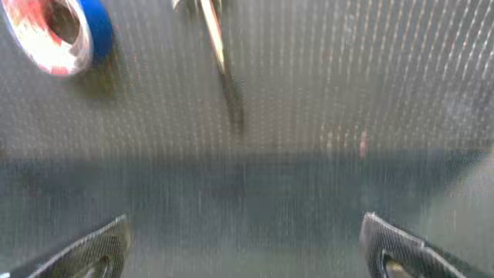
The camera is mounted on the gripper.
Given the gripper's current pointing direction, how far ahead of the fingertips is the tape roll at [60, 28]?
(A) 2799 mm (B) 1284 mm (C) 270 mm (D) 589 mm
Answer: C
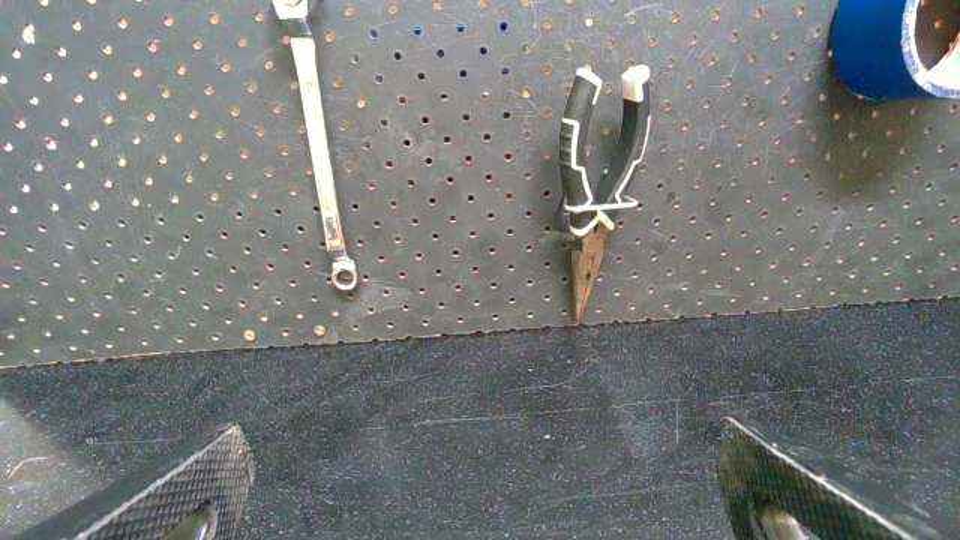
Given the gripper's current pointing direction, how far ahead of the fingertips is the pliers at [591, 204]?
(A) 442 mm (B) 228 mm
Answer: B
